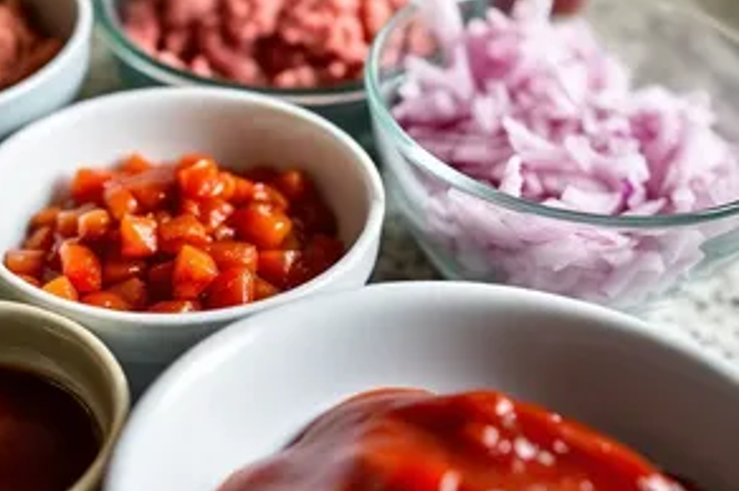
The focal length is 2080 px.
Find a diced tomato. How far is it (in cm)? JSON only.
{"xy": [178, 236], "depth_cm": 62.9}
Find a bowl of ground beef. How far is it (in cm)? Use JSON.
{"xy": [256, 6], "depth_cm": 73.9}
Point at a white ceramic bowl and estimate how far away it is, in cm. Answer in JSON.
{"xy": [165, 137], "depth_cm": 69.1}
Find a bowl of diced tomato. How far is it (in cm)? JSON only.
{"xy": [170, 216], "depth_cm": 64.6}
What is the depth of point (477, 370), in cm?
57.8
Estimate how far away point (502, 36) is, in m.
0.694
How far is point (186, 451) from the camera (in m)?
0.545
